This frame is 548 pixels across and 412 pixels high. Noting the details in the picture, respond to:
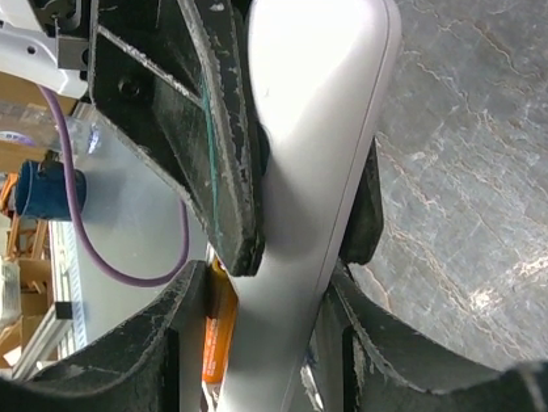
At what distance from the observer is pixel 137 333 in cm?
9.0

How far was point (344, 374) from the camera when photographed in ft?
0.311

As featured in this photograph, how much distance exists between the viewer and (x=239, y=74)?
0.336 ft

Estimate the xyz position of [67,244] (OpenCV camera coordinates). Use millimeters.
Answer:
(-340, 64, 838)

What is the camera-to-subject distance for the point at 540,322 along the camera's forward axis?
0.255 meters

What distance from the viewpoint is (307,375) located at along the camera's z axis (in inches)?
14.57

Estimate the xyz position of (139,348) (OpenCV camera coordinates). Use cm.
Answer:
(-2.2, 2.3, 8.4)

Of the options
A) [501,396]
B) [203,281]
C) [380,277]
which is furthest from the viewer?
[380,277]

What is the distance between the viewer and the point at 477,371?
0.071 m

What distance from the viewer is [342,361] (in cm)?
9.6

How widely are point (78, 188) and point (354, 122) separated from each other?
75.6 cm

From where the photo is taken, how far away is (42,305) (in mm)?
2826

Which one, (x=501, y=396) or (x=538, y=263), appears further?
(x=538, y=263)

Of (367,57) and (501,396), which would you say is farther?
(367,57)

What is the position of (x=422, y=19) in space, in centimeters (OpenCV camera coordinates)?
(9.7, -12.2, 33.5)

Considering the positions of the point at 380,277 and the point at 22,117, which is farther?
the point at 22,117

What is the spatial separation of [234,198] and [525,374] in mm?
67

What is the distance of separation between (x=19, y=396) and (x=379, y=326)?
0.067 metres

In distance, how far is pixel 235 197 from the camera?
3.85 inches

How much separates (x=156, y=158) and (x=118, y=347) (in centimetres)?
5.6

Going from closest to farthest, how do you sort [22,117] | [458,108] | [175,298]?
[175,298], [458,108], [22,117]

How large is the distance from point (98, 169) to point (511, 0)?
63.0 centimetres

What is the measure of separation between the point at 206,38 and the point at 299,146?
0.094ft
